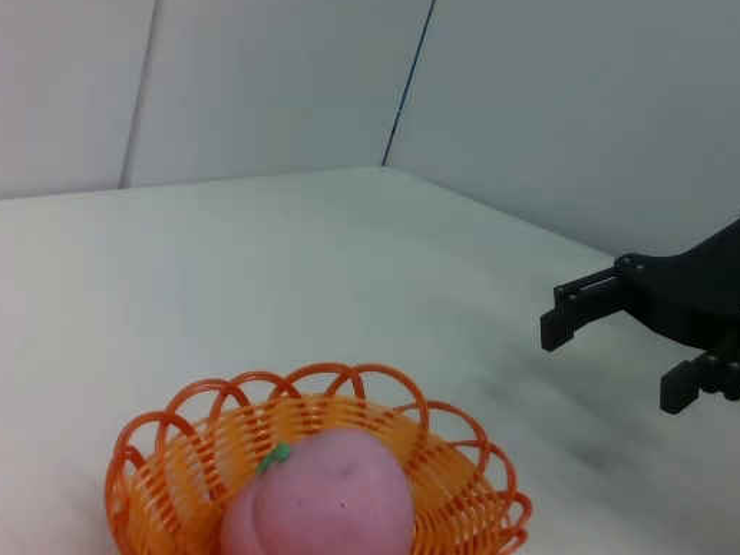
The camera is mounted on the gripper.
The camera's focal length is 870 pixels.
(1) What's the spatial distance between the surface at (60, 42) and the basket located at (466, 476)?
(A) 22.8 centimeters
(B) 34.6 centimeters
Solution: (B) 34.6 centimeters
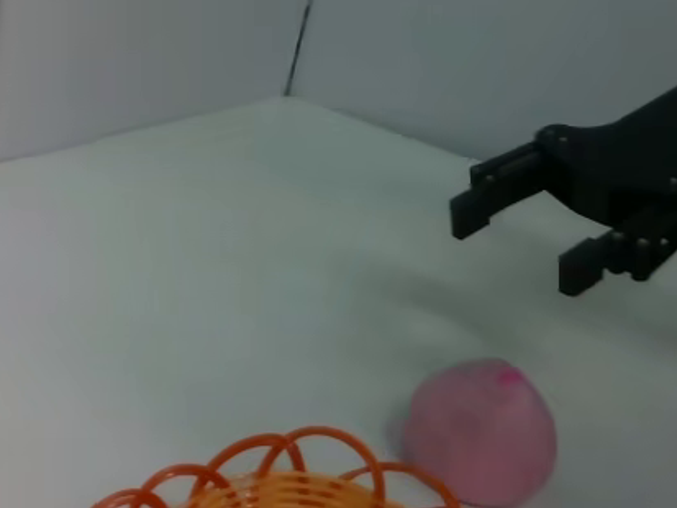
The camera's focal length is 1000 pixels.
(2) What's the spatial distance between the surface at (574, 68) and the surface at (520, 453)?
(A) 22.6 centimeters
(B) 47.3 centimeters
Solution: (B) 47.3 centimeters
